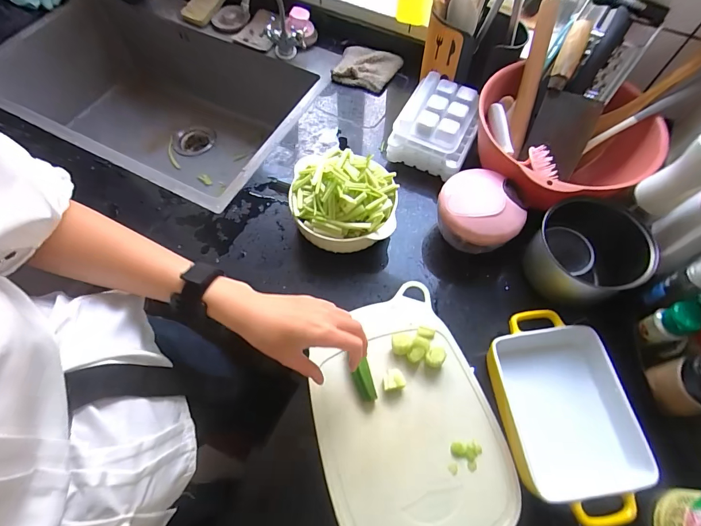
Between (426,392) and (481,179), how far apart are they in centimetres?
30.6

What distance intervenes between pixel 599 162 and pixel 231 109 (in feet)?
2.782

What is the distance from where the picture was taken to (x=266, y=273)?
0.563 m

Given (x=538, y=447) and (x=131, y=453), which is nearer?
(x=131, y=453)

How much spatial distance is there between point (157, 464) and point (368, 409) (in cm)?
24.0

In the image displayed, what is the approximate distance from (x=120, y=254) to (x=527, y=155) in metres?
0.557

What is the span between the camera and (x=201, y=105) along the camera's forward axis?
102.6 cm

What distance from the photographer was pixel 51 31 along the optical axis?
1.041 metres

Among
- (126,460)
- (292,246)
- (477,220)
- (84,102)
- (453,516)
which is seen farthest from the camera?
(84,102)

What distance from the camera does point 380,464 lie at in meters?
0.443

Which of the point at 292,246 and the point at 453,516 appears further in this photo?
the point at 292,246

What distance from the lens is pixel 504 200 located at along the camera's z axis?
511mm

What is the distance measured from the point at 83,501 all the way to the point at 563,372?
50.0 centimetres

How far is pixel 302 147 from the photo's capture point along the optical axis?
688 millimetres

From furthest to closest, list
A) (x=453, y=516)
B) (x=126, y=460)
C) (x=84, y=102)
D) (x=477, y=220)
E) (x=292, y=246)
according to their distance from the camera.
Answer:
(x=84, y=102)
(x=292, y=246)
(x=477, y=220)
(x=453, y=516)
(x=126, y=460)

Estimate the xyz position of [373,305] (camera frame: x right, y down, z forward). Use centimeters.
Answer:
(3.3, 6.1, 53.8)

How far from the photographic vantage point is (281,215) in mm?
612

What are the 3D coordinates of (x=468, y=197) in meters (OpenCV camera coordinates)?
(0.166, -0.092, 0.522)

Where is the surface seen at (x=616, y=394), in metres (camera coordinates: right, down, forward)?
(0.327, 0.162, 0.458)

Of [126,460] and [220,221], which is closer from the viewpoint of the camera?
[126,460]

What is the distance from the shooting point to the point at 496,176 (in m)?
0.537

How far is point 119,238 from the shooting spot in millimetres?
359

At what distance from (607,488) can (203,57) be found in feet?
3.573
